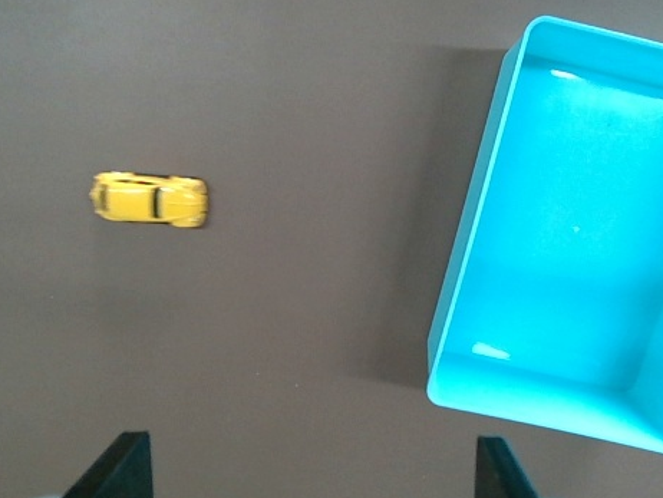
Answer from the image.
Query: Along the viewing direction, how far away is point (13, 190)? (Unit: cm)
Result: 55.6 cm
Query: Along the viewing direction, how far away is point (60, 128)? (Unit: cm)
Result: 53.9 cm
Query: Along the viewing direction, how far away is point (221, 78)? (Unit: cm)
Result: 51.8 cm
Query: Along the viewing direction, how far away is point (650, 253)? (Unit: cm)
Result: 53.0 cm
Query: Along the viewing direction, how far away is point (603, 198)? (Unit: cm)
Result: 52.1 cm
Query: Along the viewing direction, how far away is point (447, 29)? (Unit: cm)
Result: 49.5 cm
